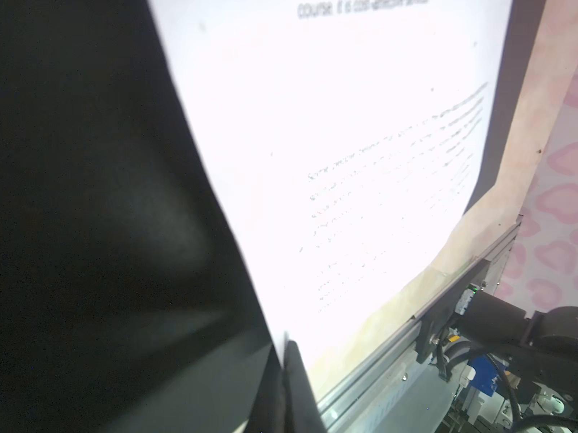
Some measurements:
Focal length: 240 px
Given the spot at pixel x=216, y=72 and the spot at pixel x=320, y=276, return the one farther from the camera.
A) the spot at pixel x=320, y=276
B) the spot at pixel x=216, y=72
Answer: A) the spot at pixel x=320, y=276
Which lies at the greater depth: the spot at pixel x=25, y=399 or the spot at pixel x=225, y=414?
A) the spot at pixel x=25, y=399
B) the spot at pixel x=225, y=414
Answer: B) the spot at pixel x=225, y=414
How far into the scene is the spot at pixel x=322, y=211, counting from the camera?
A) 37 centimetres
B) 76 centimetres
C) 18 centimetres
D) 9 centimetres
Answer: D) 9 centimetres
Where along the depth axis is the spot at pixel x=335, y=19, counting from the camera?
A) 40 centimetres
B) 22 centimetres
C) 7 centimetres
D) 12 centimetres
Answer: C) 7 centimetres
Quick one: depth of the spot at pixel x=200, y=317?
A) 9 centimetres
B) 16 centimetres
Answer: A) 9 centimetres
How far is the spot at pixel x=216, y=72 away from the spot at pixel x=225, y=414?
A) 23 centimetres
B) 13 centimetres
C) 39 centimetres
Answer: B) 13 centimetres
